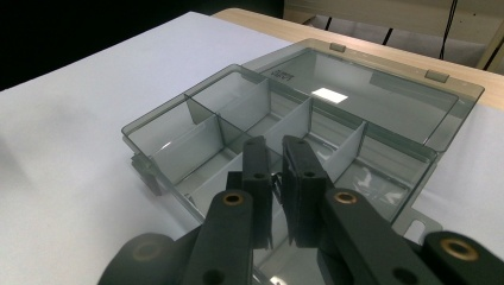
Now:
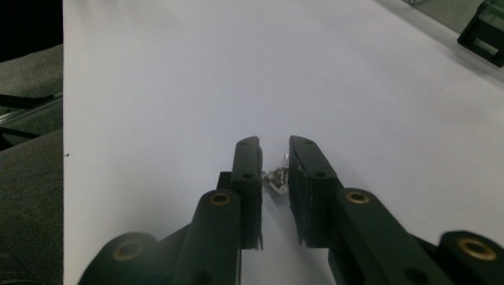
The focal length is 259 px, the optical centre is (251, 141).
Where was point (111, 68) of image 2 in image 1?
out of view
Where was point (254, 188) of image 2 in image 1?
on the gripper
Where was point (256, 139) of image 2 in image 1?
on the gripper
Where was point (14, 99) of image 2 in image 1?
out of view
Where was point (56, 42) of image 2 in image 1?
out of view
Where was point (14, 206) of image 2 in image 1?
out of view
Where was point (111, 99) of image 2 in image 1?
out of view
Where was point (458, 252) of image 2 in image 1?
on the gripper
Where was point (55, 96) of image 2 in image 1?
out of view
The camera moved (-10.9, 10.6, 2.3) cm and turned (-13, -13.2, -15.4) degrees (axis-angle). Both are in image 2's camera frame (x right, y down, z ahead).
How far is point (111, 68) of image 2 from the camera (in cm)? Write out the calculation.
In image 1: out of view, so can't triangulate
Depth ≈ 18.5 cm
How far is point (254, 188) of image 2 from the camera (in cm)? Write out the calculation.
In image 1: it moves with the camera, so can't triangulate
Depth ≈ 7.6 cm
